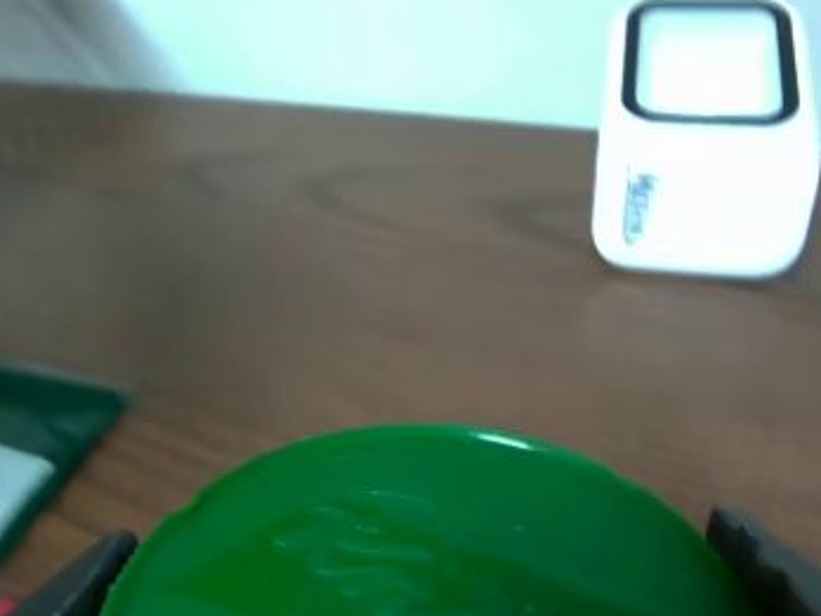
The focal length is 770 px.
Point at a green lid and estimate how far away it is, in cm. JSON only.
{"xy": [421, 581], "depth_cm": 8.2}
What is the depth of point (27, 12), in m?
0.568
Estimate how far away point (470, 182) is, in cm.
42.3
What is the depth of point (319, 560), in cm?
8.4
